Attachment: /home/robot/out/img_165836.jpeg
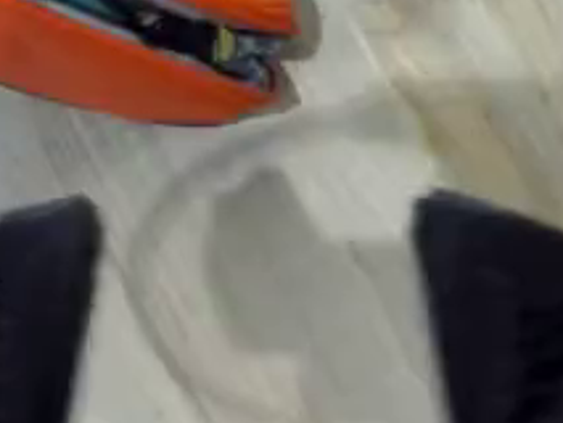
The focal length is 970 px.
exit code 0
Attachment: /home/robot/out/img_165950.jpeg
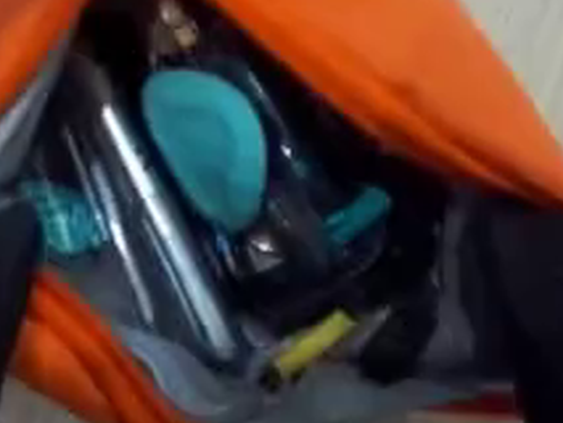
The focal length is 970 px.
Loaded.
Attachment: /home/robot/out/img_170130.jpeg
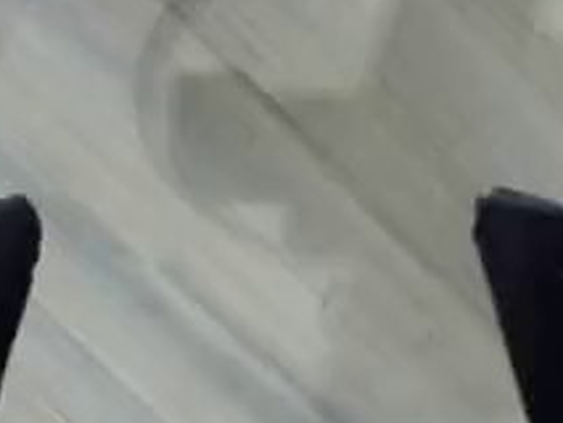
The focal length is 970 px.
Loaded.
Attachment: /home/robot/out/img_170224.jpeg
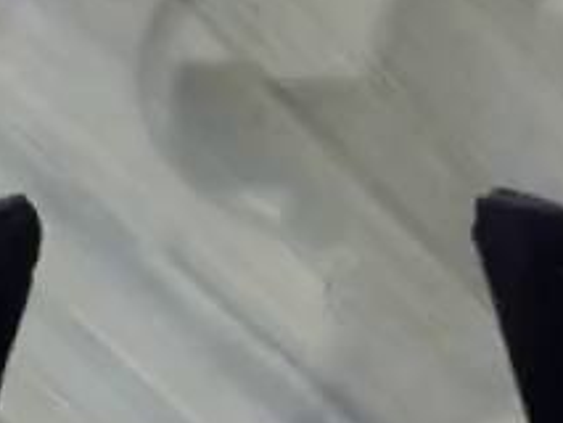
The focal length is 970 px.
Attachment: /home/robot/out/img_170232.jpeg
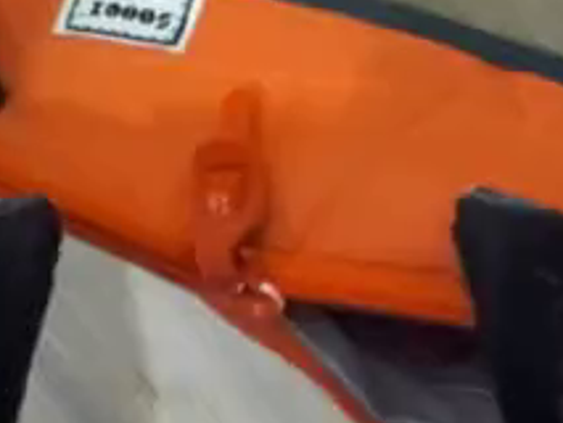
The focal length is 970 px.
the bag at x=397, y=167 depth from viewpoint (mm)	226
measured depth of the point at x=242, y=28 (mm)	248
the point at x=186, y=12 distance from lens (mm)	250
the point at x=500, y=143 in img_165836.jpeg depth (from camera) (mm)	373
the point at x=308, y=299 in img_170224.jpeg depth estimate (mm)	460
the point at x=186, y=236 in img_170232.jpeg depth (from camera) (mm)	221
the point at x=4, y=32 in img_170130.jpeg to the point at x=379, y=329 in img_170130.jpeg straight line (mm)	220
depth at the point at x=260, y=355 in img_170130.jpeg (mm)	469
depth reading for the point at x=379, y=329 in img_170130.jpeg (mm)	463
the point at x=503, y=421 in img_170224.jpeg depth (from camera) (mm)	479
